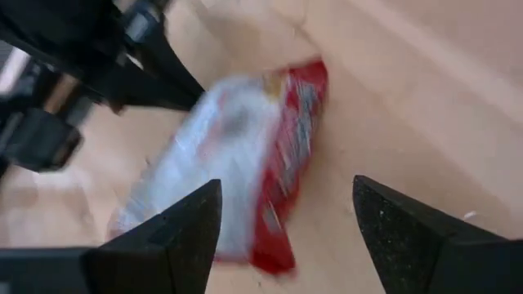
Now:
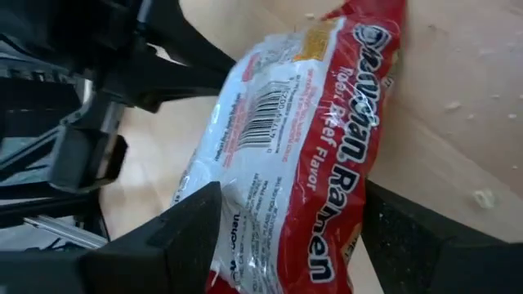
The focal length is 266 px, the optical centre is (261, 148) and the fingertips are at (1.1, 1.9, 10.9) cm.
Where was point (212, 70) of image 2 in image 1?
[178, 90]
